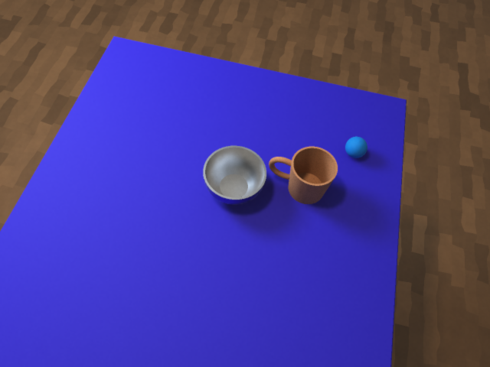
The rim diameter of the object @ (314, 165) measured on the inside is 0.070 m.
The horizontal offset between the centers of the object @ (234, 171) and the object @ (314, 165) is 0.129 m.
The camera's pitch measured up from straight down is 30°.
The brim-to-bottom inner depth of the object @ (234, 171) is 0.049 m.
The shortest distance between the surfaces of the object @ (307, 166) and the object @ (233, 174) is 0.011 m.
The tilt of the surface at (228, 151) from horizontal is 82°.
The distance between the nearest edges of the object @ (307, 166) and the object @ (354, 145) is 0.071 m.
